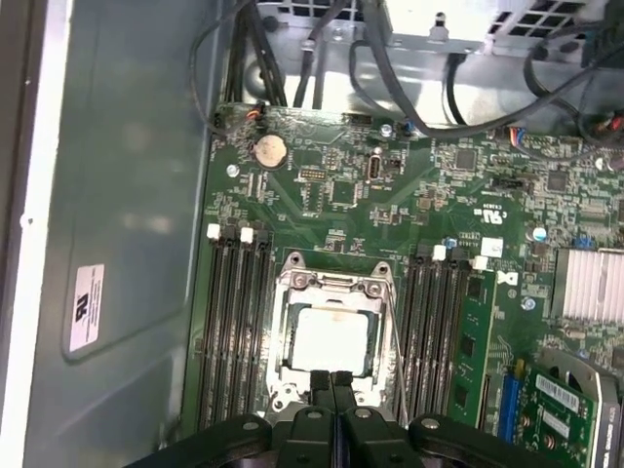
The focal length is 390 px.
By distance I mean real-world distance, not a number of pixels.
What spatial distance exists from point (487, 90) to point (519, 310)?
145 mm

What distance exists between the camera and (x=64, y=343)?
13.0cm

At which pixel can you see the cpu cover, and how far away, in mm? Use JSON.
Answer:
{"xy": [290, 293], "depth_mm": 241}

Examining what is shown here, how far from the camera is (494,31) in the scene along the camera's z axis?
24.4 cm

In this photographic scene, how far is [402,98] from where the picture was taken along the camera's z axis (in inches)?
7.92

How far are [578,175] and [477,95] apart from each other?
0.081 metres

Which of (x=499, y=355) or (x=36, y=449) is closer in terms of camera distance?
(x=36, y=449)

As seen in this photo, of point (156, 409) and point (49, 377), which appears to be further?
point (156, 409)

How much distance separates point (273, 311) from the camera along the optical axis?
0.806 ft

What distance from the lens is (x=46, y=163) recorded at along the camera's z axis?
10.1 cm

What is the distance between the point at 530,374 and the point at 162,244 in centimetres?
21.7

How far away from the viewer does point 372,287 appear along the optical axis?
0.238m

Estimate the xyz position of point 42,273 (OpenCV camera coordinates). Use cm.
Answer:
(-7.1, 0.9, 10.1)

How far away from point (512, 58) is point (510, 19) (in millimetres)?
32

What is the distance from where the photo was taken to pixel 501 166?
0.242 meters

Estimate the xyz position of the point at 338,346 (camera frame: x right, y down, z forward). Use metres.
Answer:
(0.018, 0.066, 0.238)

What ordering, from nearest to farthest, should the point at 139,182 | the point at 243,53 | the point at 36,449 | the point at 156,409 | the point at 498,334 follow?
the point at 36,449 < the point at 139,182 < the point at 156,409 < the point at 498,334 < the point at 243,53

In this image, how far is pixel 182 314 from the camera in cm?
24.0
